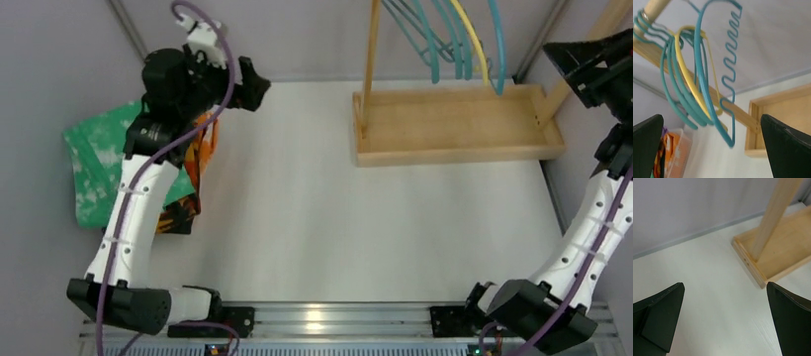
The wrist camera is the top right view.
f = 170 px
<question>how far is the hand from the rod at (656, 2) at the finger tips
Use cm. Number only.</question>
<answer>26</answer>
